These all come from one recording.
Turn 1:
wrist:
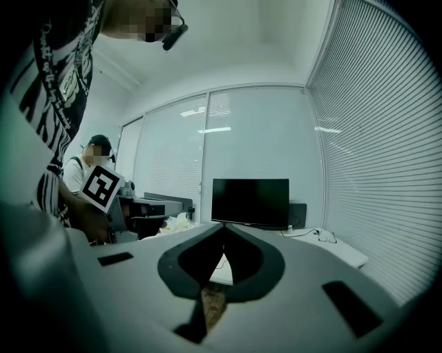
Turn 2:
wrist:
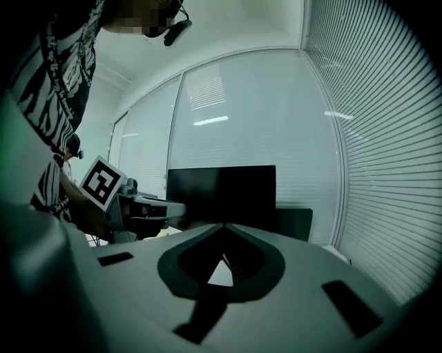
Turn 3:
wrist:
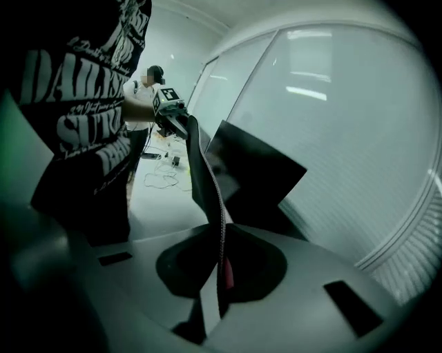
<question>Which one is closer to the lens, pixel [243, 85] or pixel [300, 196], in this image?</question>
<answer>Pretty sure it's pixel [300, 196].</answer>
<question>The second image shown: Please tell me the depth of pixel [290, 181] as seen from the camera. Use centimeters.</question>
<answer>I'd say 54.1 cm.</answer>
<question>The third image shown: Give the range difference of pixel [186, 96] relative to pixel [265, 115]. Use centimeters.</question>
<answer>Around 168.2 cm, I think.</answer>
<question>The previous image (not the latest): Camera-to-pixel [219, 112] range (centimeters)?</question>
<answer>71.5 cm, roughly.</answer>
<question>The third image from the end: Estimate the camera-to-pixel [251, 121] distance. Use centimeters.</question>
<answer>About 105.2 cm from the camera.</answer>
